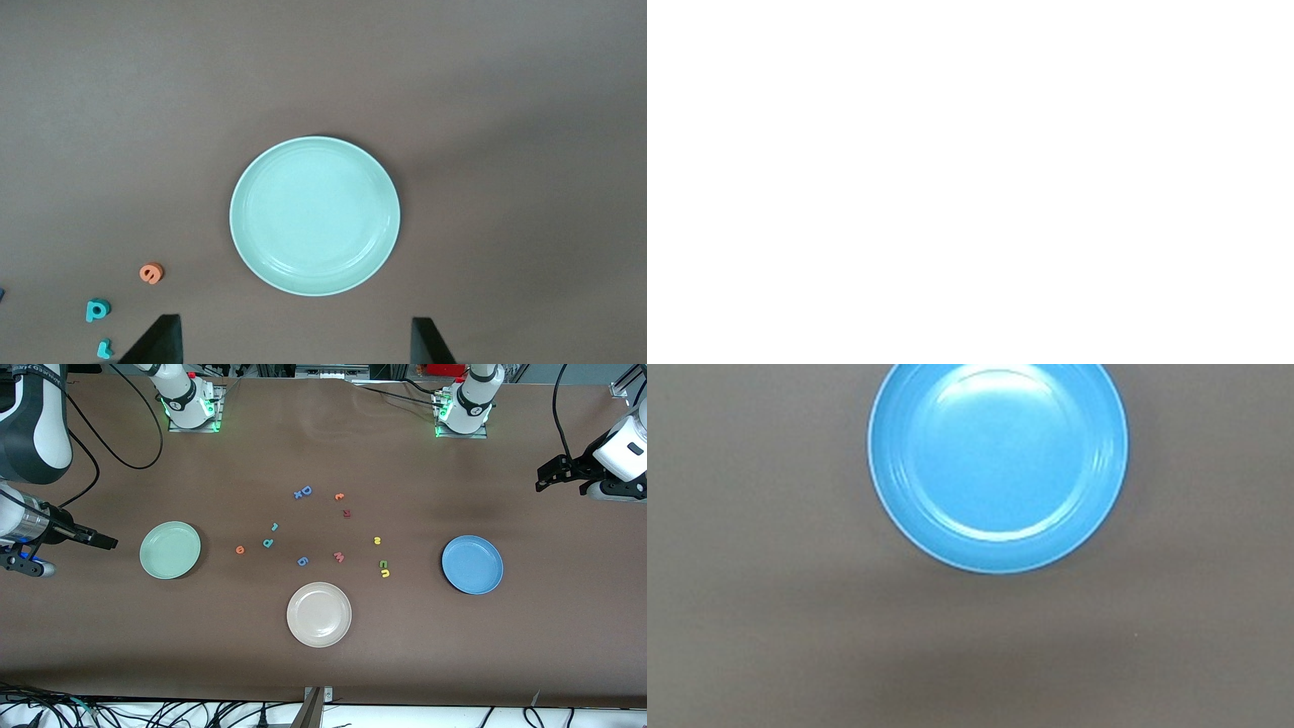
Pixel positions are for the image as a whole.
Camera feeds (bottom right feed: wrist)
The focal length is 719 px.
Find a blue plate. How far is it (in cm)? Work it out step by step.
Pixel: (997, 440)
Endpoints: (867, 444), (1128, 444)
Apparent span = 1128 - 867 = 261 px
Real span ≈ 19.8 cm
Distance = focal length × real span / apparent span = 719 × 19.8 / 261 = 54.5 cm
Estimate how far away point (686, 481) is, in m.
0.567
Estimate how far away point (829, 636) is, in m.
0.587
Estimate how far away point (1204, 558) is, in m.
0.584
